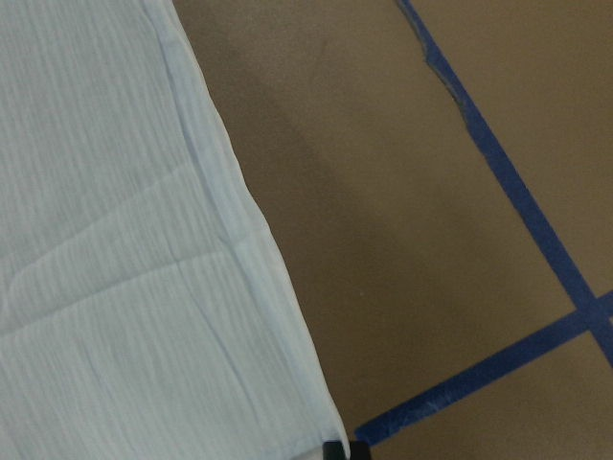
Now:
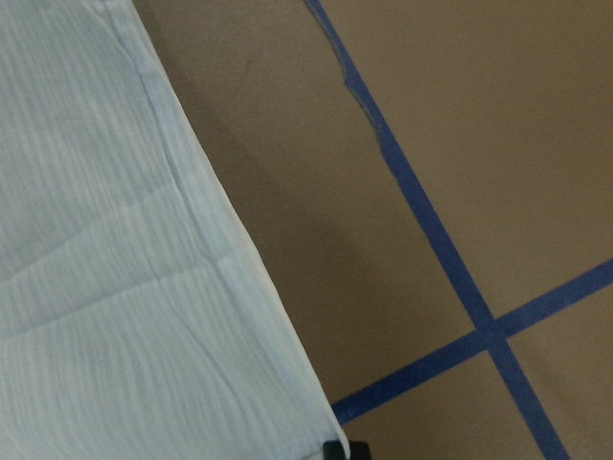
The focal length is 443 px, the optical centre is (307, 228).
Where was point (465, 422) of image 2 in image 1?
[569, 406]
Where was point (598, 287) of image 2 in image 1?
out of view
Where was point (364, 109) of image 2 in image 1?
[447, 86]
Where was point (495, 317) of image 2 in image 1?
[597, 296]
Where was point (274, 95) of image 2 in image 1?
[352, 75]
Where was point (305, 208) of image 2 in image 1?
[389, 189]
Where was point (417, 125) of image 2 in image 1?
[503, 99]
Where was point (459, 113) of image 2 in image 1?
[547, 86]
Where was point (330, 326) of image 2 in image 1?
[423, 309]
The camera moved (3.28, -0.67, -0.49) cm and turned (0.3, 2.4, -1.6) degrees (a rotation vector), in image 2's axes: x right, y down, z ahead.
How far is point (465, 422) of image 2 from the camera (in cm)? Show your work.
Match in image 1: (569, 406)
Lens distortion: small
Corrected for the turn = (569, 406) rotated by (-0.3, -2.4, 1.6) degrees = (540, 411)
Disparity in x = 540 - 465 = 75 px
Pixels from centre = 540 - 307 = 233 px
Depth = (focal length × move right - pixels from centre × move ahead) / disparity = (443 × 3.28 - 233 × (-0.49)) / 75 = (1453.04 - (-114.17)) / 75 = 1567.21 / 75 = 20.9 cm
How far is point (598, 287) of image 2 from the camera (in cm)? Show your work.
Match in image 1: out of view, so can't triangulate
Depth by eye ≈ 21.1 cm
